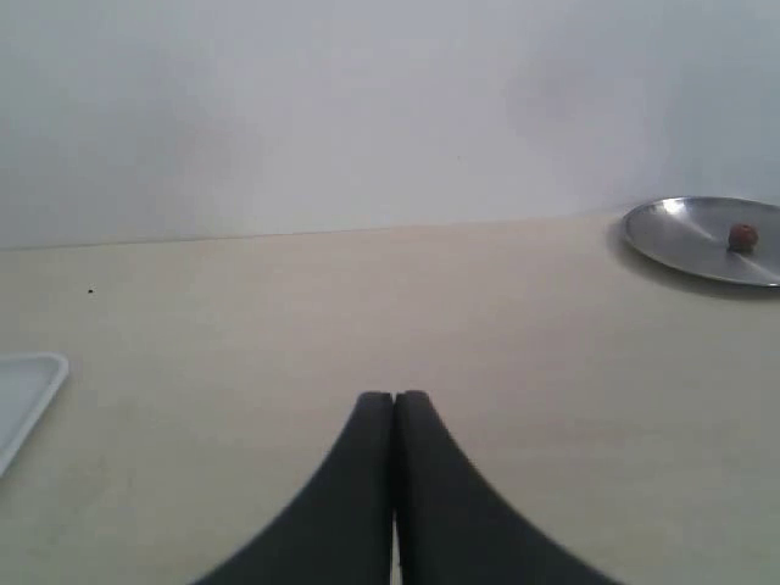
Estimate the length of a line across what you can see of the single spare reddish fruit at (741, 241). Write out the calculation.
Physical size ~ 2.9 cm
Edges: (739, 254), (746, 224)
Apparent size = sqrt((746 - 739)**2 + (254 - 224)**2) = 31 px
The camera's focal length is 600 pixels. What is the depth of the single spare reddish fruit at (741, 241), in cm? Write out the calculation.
Depth = focal length * physical size / apparent size = 600 * 2.9 / 31 = 56.1 cm
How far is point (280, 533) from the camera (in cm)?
7.0
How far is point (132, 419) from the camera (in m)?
0.418
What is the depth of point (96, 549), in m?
0.329
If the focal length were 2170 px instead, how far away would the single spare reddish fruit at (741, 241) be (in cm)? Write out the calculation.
Depth = focal length * physical size / apparent size = 2170 * 2.9 / 31 = 203.0 cm
